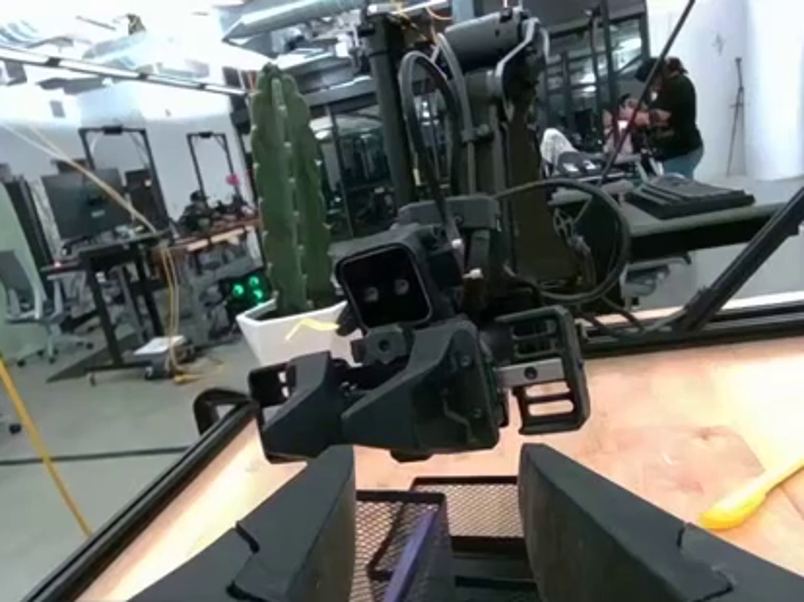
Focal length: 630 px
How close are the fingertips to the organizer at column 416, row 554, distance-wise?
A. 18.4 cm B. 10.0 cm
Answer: A
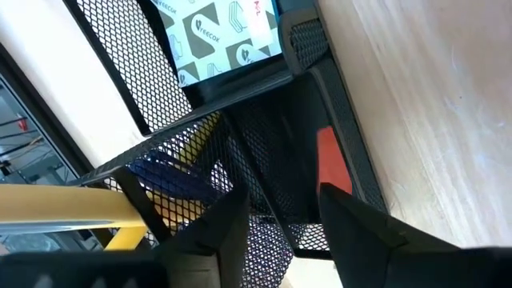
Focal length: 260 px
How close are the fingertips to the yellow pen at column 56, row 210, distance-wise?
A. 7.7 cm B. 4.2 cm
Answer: A
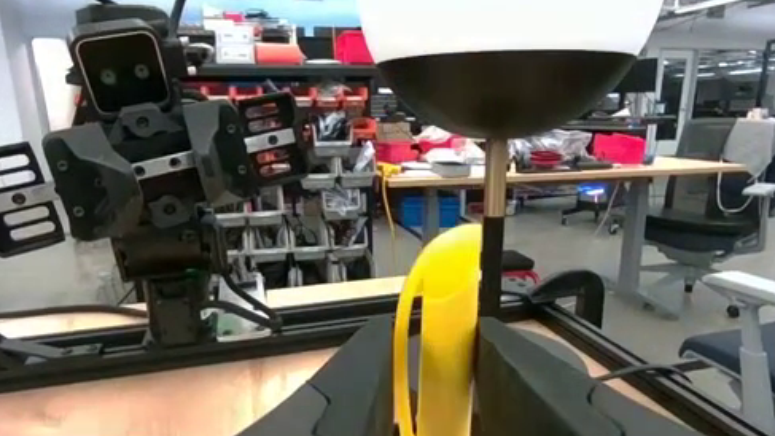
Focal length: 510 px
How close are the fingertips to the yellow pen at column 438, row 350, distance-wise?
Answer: 0.4 cm
